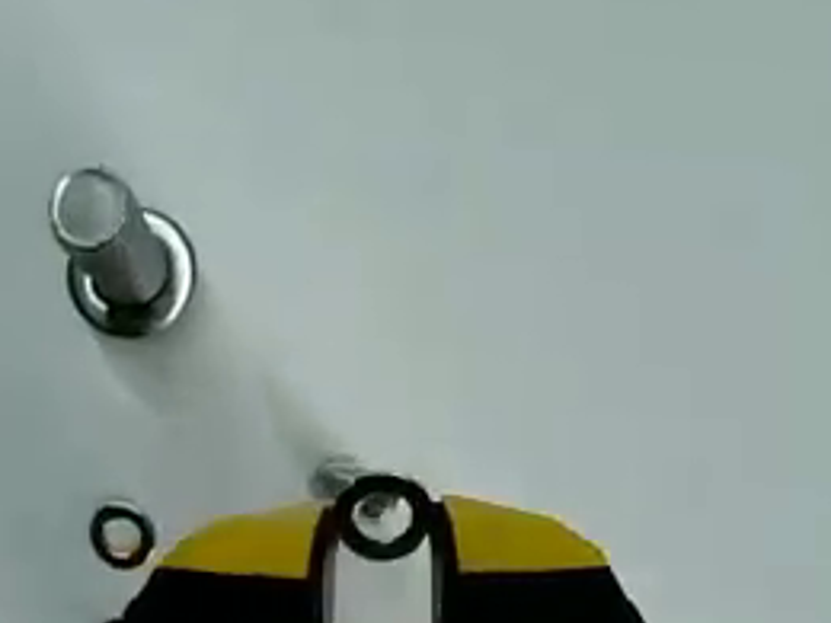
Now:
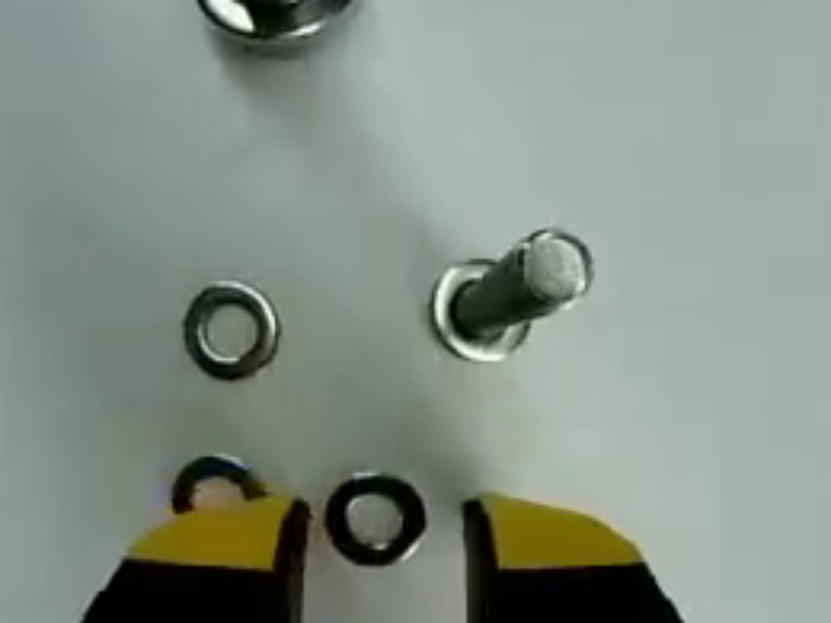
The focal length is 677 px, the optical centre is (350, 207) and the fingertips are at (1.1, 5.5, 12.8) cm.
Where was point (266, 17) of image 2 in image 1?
[122, 312]
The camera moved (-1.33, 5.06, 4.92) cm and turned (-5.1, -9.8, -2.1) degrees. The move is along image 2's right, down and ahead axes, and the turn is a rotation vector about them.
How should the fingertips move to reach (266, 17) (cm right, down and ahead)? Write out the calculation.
In image 1: (122, 312)
Lens distortion: small
Corrected for the turn = (122, 312) rotated by (5.1, 9.8, 2.1) degrees = (244, 242)
Parallax in y = 242 - 17 = 225 px
Pixels from centre = 242 - 207 = 35 px
Depth = (focal length * move down - pixels from centre * move ahead) / parallax = (677 * 5.06 - 35 * 4.92) / 225 = (3425.62 - 172.2) / 225 = 3253.42 / 225 = 14.5 cm
Right of the camera: about -1.9 cm
Down from the camera: about -4.2 cm
From the fingertips = (right, down, depth) - fingertips = (-1.9, -4.2, 14.5) - (1.1, 5.5, 12.8) = (-3.0, -9.7, 1.7) cm
Between the fingers? no
